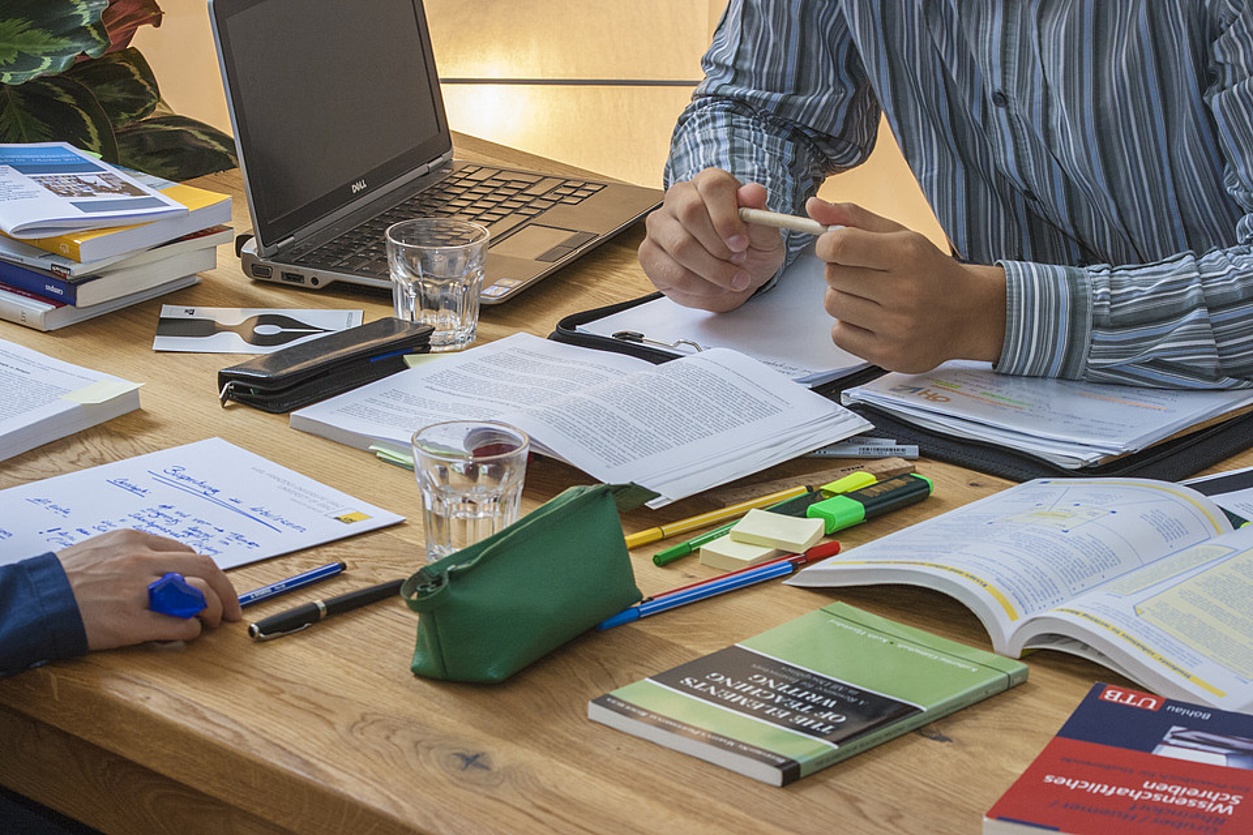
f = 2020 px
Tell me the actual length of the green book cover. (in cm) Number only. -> 22
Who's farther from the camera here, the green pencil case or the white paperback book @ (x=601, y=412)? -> white paperback book
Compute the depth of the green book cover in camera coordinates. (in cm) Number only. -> 104
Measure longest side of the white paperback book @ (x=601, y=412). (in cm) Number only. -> 38
